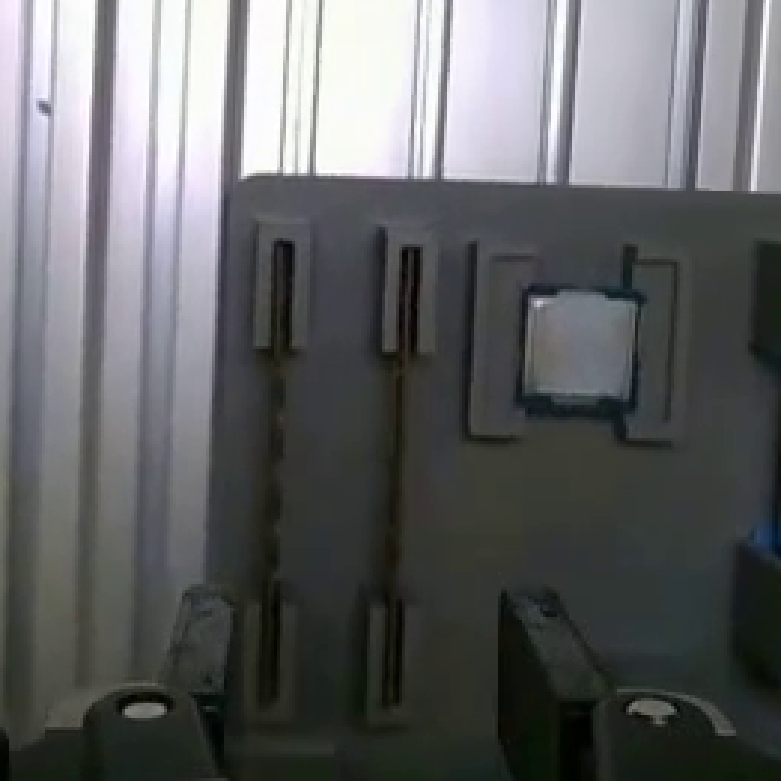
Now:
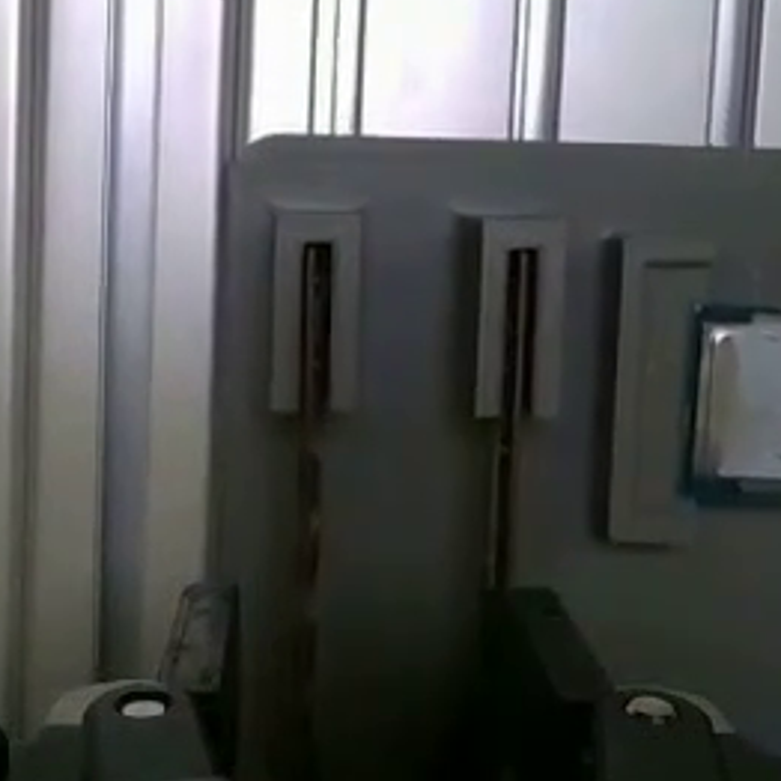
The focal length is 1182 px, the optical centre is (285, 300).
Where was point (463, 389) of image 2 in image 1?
[375, 335]
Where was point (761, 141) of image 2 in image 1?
[574, 180]
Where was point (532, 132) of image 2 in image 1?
[425, 173]
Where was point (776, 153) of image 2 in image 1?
[577, 187]
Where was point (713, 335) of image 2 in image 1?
[535, 303]
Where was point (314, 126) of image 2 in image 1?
[283, 169]
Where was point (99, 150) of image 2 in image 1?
[144, 183]
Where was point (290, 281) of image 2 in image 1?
[266, 266]
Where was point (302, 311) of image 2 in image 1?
[274, 286]
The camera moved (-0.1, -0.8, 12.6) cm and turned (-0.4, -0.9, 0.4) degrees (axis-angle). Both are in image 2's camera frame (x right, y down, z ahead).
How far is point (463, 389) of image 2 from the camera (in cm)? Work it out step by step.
Same point in image 1: (375, 335)
Lens distortion: small
Without the rotation = (375, 335) rotated by (0.4, 0.9, -0.4) degrees = (394, 326)
Shift in x = 394 - 463 = -69 px
Pixels from centre = 394 - 285 = 109 px
Depth = (focal length * move right - pixels from centre * move ahead) / shift = (1182 * (-0.1) - 109 * 12.6) / (-69) = (-118.2 - 1373.4) / (-69) = -1491.6 / (-69) = 21.6 cm
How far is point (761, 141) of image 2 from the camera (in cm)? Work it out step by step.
Same point in image 1: (574, 180)
Lens distortion: small
Without the rotation = (574, 180) rotated by (0.4, 0.9, -0.4) degrees = (593, 169)
Shift in x = 593 - 761 = -168 px
Pixels from centre = 593 - 285 = 308 px
Depth = (focal length * move right - pixels from centre * move ahead) / shift = (1182 * (-0.1) - 308 * 12.6) / (-168) = (-118.2 - 3880.8) / (-168) = -3999 / (-168) = 23.8 cm
